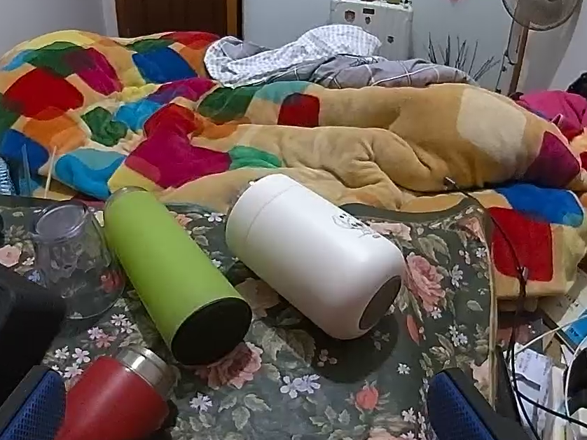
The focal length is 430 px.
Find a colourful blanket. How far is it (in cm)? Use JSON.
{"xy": [101, 112], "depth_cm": 85.3}
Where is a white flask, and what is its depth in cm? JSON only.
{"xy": [343, 273], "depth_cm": 28.5}
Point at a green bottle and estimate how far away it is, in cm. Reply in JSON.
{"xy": [203, 318], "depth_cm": 28.8}
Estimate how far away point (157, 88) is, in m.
0.971
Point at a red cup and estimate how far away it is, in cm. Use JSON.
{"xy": [117, 403], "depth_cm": 23.8}
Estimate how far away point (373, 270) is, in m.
0.280
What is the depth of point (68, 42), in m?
0.934
